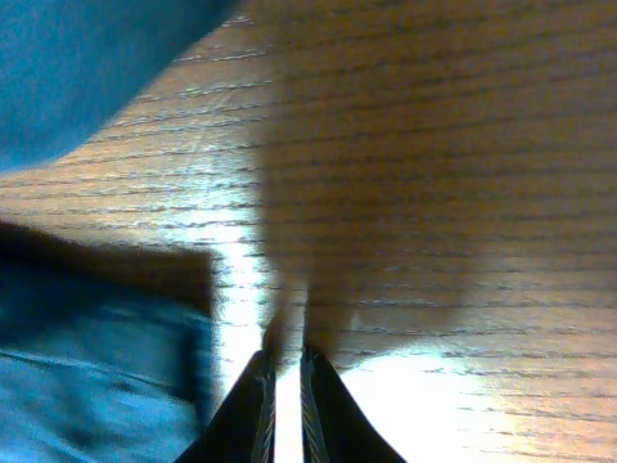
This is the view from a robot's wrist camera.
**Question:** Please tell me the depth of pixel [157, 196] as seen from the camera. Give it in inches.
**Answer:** 3.3 in, roughly.

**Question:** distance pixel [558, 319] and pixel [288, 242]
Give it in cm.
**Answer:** It comes to 5.4 cm.

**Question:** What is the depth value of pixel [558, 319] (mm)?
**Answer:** 83 mm, roughly.

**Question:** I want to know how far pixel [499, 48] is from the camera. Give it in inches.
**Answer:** It's 2.6 in away.

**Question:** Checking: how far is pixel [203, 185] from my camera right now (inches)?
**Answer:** 3.3 in from the camera.

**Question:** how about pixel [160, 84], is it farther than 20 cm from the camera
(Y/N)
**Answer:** N

